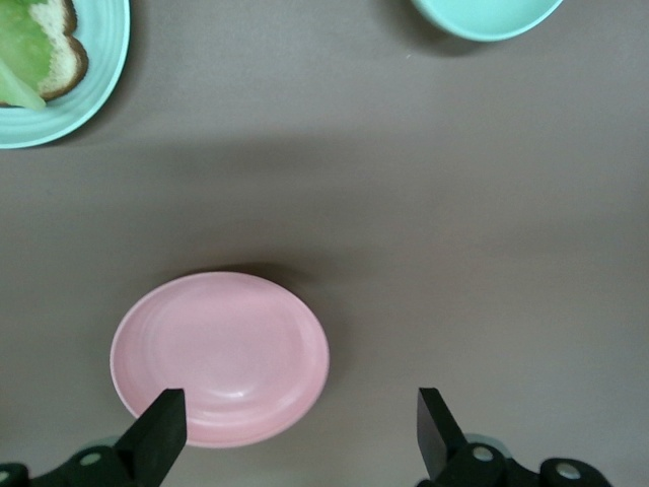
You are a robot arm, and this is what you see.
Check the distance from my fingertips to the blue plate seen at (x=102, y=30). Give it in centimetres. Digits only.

28.1

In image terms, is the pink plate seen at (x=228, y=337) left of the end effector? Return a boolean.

True

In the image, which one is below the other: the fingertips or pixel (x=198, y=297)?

The fingertips

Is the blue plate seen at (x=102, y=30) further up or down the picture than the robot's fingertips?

Up

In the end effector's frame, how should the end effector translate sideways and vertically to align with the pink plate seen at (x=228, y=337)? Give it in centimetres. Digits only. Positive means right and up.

[-8.7, -4.4]

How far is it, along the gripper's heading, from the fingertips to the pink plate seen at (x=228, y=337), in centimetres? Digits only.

21.5

